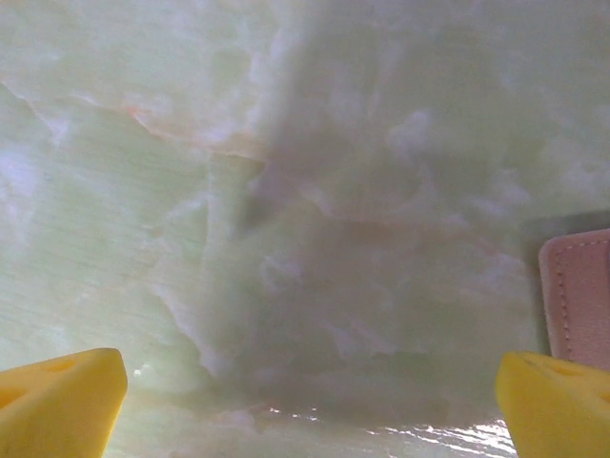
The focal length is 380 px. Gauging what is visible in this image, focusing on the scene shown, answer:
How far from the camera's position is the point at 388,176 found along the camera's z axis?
4.13 inches

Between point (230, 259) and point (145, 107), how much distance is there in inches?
2.00

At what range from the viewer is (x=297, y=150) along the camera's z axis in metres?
0.11

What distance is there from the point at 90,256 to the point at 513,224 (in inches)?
4.83

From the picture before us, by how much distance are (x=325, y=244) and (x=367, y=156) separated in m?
0.03

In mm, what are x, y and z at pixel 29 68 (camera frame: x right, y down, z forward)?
(-82, -48, 110)

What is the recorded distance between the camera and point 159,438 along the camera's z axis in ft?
0.37

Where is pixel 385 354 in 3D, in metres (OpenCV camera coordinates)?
(0.023, 0.036, 0.107)

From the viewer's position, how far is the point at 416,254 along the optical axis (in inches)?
4.14

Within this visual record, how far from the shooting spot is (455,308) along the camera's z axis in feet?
0.34

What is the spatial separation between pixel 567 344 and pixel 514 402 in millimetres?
33

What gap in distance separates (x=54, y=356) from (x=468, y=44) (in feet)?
0.50

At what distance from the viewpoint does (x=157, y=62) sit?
0.11 meters

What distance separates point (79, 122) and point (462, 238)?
11.6 centimetres

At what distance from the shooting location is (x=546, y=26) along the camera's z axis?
10.1 cm

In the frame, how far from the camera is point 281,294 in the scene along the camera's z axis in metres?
0.11

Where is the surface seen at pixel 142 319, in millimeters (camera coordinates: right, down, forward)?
(-48, 27, 111)

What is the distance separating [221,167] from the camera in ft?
0.35
